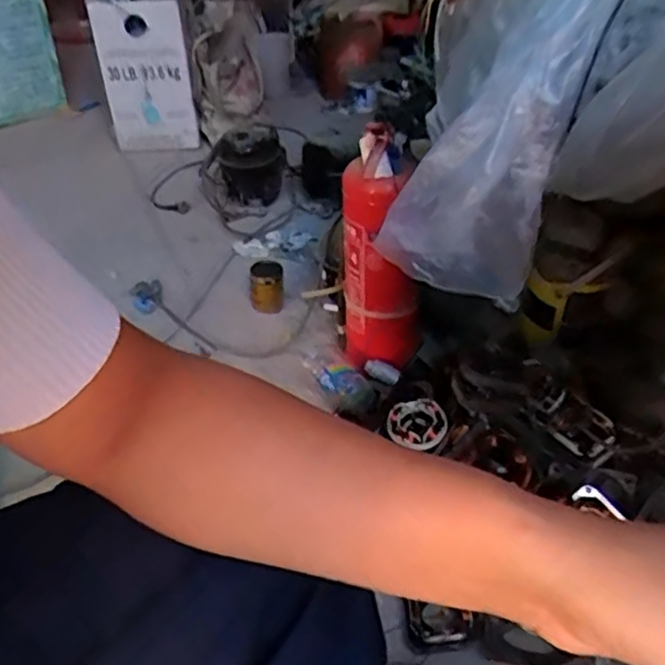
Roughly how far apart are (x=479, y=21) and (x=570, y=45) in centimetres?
18.5

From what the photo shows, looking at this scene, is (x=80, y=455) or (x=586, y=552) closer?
(x=586, y=552)

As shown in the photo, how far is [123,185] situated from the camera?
6.159 feet

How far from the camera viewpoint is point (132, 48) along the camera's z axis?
1777mm

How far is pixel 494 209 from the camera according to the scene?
56.6 centimetres

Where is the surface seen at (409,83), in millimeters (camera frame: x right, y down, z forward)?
(215, -696, 1869)

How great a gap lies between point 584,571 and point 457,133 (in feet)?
1.419

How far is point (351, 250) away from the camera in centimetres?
101.5

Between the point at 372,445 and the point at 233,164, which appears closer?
the point at 372,445

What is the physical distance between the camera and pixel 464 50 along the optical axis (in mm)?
683

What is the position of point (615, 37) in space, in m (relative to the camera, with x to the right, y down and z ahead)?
(0.206, -0.214, 0.486)

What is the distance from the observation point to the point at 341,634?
0.429 meters

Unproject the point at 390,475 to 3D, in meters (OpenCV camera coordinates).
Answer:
(0.023, 0.056, 0.264)

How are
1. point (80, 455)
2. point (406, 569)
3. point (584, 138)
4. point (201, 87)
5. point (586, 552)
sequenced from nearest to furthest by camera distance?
1. point (586, 552)
2. point (406, 569)
3. point (80, 455)
4. point (584, 138)
5. point (201, 87)

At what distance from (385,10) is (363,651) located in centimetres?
204.0

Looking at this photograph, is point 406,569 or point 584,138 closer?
point 406,569

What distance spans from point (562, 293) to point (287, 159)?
84.4 centimetres

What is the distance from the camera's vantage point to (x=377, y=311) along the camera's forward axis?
101.7 cm

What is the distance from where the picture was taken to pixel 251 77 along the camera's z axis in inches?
70.19

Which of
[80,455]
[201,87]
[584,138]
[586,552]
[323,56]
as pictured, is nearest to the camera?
[586,552]

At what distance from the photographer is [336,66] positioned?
217.4 cm

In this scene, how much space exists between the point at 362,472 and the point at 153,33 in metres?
1.787

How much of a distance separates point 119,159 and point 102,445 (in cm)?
173.5
